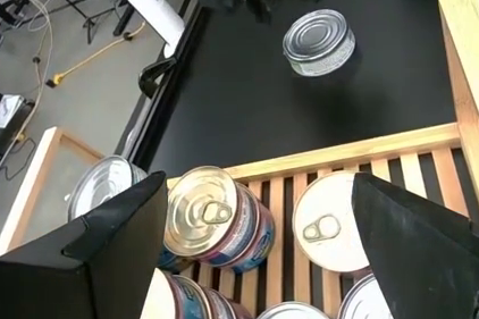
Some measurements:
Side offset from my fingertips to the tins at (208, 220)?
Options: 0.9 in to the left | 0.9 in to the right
0.9 in to the left
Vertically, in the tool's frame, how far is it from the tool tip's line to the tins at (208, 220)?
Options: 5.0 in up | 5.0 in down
5.0 in down
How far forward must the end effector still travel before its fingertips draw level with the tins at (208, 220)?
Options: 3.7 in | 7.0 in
7.0 in
